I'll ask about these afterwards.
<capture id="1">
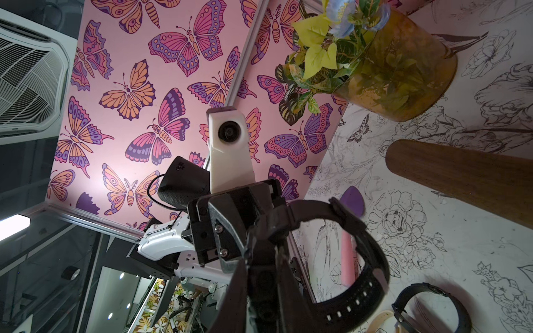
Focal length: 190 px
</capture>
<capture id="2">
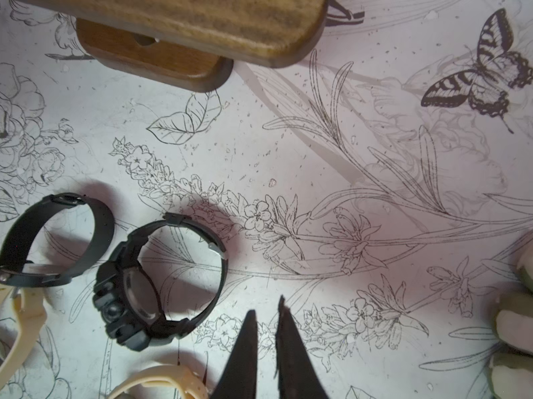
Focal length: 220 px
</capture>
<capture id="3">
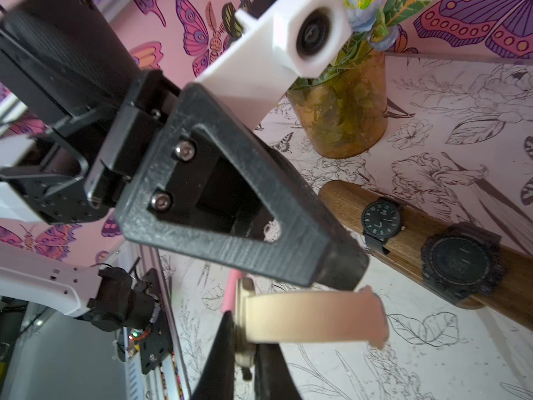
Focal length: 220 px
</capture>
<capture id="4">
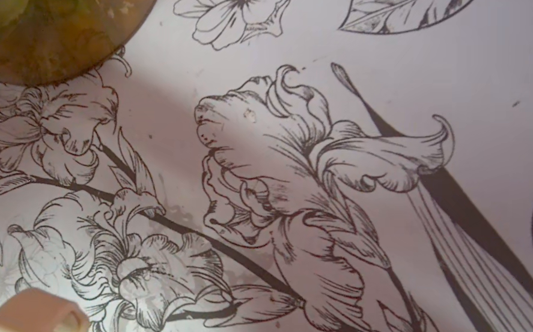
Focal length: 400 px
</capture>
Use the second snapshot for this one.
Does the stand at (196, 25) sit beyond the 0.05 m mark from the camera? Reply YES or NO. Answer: YES
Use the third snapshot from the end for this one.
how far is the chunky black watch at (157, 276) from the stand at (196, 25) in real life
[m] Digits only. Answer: 0.163
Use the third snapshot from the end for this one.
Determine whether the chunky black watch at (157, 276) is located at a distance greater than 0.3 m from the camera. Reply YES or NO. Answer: NO
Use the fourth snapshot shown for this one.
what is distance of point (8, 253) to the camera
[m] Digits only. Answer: 0.180
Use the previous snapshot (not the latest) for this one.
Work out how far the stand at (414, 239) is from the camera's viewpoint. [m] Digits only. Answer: 0.250
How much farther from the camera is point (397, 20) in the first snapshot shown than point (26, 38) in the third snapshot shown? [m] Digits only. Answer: 0.207
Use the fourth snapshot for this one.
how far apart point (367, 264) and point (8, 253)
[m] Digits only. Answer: 0.172
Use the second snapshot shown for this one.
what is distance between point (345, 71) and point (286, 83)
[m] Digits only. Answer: 0.047
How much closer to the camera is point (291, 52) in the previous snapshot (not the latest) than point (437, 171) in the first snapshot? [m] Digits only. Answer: 0.110
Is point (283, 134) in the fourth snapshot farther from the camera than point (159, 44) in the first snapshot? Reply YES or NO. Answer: NO
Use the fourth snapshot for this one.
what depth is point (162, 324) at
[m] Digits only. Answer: 0.180
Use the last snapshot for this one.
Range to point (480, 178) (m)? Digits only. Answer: 0.206
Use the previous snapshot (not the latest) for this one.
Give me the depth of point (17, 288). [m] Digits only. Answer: 0.275
